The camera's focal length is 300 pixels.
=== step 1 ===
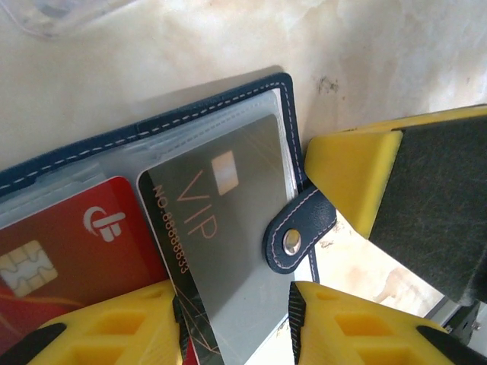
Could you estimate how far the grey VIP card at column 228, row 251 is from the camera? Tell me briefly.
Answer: 10.1 cm, roughly.
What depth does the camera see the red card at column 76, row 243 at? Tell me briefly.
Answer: 7.4 cm, roughly.
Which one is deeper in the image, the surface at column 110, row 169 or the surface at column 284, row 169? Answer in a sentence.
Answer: The surface at column 284, row 169 is the farther one.
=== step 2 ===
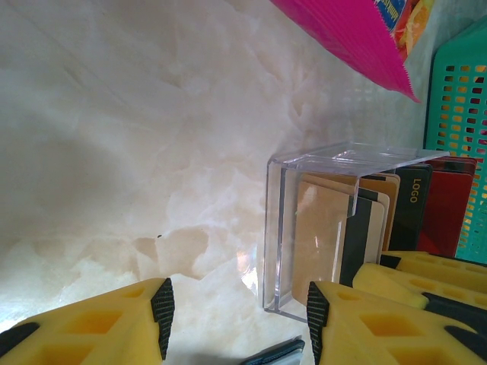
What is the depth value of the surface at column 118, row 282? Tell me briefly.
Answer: Roughly 12.3 cm.
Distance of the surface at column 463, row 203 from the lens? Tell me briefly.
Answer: 17.7 cm or so.
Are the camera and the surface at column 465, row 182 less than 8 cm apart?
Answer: no
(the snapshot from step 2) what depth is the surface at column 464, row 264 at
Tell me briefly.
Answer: Maybe 16.2 cm.
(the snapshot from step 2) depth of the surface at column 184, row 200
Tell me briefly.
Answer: Depth: 13.7 cm.
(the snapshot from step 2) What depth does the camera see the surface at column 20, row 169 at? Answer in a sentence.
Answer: It's about 9.1 cm away.
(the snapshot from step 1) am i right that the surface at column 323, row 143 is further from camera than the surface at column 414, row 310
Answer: no
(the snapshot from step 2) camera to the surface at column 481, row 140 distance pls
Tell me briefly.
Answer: Estimated at 31.3 cm.
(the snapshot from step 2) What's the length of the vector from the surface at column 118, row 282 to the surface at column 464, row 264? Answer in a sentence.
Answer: It's about 17.8 cm.
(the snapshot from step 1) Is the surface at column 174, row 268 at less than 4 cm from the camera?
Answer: no
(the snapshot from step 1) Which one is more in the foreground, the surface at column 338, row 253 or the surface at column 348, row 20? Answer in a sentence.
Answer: The surface at column 348, row 20 is nearer.
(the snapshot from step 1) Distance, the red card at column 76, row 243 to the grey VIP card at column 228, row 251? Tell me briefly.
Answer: Somewhere around 4.6 cm.
